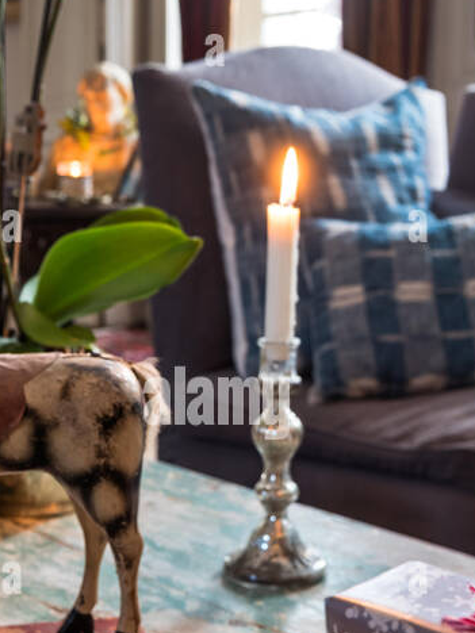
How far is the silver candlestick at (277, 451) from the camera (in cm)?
107.1
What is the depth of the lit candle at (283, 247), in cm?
103.5
